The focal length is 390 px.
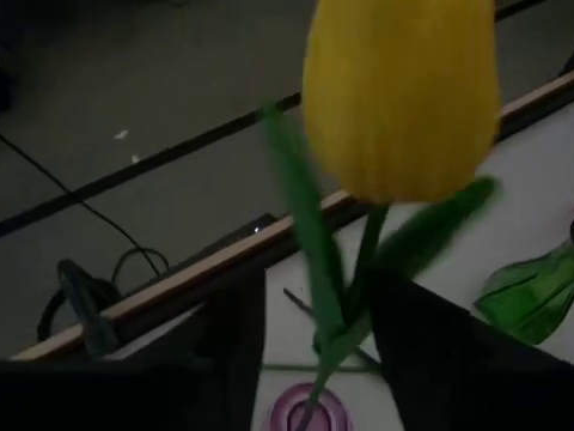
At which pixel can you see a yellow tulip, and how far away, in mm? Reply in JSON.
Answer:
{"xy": [400, 90], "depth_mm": 77}

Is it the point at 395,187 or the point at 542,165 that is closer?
the point at 395,187

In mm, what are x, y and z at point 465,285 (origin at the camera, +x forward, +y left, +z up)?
(368, -171, -67)

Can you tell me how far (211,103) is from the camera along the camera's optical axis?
184.7 cm

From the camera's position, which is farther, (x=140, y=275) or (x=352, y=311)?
(x=140, y=275)

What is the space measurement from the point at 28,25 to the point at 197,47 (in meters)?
1.104

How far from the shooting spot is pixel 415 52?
0.073m

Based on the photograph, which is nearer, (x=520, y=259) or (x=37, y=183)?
(x=520, y=259)

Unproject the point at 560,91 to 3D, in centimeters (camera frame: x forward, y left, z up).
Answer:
(49.3, -35.0, 15.9)

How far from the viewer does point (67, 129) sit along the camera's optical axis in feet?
5.949

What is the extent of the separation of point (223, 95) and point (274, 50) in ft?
1.320

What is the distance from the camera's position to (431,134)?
8.1 centimetres

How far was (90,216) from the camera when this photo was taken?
1.559 meters

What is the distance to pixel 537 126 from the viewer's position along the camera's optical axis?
472mm

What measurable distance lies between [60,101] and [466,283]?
83.89 inches

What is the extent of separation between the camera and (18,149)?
1757 millimetres

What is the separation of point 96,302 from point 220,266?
0.377 feet

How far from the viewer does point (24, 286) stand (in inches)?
55.27
